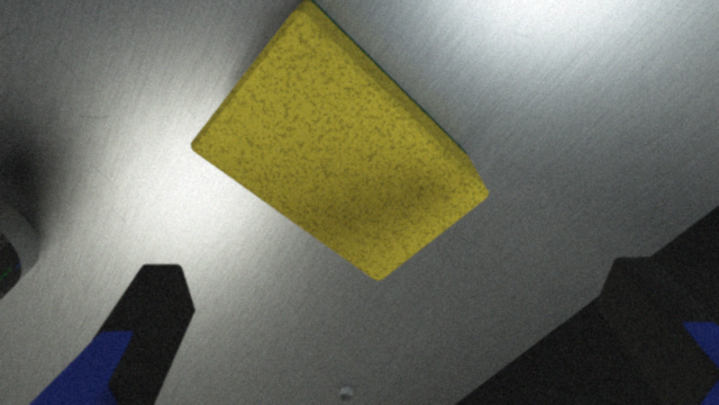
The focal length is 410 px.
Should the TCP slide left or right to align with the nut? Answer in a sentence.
That's left.
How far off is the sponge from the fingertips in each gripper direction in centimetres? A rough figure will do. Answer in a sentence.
Head 2 centimeters to the left, 1 centimeter up and 6 centimeters forward.
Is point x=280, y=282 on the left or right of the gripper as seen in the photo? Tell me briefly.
Hmm, left.
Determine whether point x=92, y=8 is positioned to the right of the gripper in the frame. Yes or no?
no
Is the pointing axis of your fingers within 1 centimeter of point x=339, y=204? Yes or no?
no
